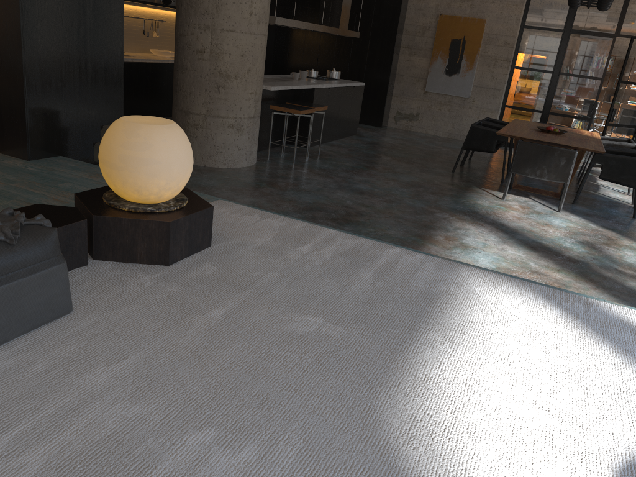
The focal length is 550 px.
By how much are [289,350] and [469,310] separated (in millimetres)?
1015

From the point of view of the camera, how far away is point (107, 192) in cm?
287

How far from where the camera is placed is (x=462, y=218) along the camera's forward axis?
5.87 m

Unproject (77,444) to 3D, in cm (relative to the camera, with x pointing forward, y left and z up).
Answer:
(152, 66, -57)

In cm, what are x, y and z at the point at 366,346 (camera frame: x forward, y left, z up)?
(222, -19, -44)

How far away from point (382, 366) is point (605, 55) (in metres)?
10.3

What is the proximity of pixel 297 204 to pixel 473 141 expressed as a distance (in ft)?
11.6

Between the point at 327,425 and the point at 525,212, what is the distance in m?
5.35

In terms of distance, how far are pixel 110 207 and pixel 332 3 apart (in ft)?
24.5

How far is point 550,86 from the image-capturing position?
1068cm

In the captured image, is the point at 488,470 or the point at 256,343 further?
the point at 256,343

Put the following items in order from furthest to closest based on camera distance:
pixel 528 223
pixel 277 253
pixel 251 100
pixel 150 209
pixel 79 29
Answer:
pixel 251 100, pixel 528 223, pixel 79 29, pixel 277 253, pixel 150 209

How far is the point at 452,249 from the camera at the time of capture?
16.0 ft

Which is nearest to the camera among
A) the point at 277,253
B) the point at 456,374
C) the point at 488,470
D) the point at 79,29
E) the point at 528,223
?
the point at 488,470

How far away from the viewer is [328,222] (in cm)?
515

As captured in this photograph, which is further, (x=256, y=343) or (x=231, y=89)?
(x=231, y=89)

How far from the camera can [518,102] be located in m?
11.0

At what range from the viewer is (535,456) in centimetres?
172

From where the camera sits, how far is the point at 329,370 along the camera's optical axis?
202 centimetres

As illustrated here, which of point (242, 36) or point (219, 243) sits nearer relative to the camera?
point (219, 243)

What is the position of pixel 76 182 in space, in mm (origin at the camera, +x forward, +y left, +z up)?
(3815, 1675, 385)

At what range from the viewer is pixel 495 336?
245 centimetres

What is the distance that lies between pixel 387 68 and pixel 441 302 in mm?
9411
